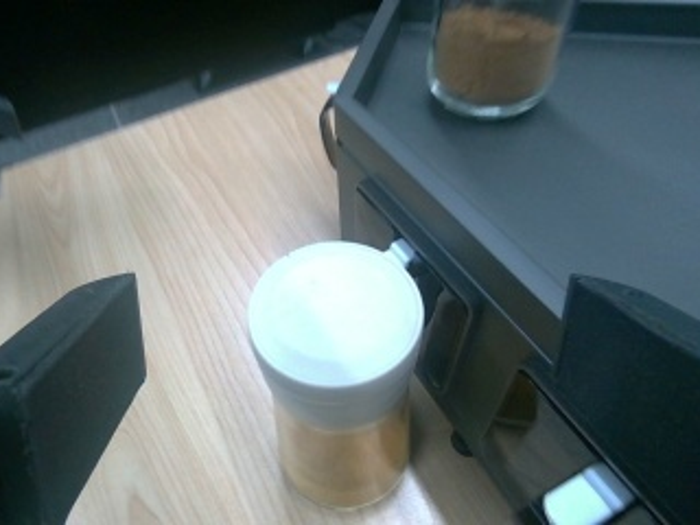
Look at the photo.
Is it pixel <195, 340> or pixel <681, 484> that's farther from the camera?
pixel <195, 340>
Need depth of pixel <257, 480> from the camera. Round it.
approx. 27 cm
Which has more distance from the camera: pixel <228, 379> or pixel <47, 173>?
pixel <47, 173>
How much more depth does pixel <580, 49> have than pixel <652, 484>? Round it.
approx. 26 cm
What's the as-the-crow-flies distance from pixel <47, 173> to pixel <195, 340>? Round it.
approx. 30 cm
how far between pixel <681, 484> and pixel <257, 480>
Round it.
approx. 24 cm
